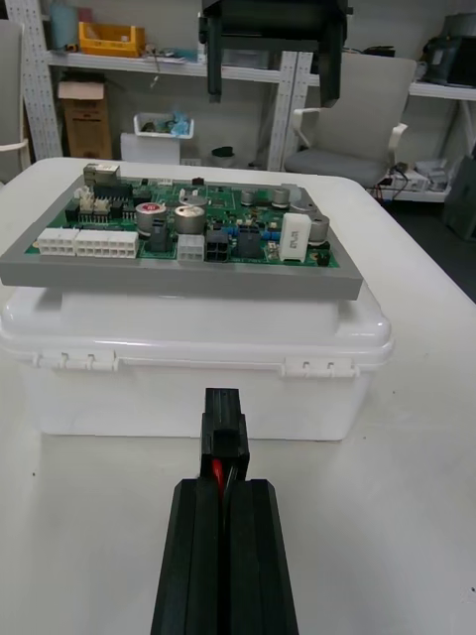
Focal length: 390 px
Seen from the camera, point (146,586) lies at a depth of 206 mm.
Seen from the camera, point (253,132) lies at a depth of 2753 mm.
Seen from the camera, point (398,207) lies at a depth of 2965 mm.
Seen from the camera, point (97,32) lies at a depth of 2264 mm.
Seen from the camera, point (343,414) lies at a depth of 275 mm.
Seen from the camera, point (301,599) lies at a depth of 206 mm.
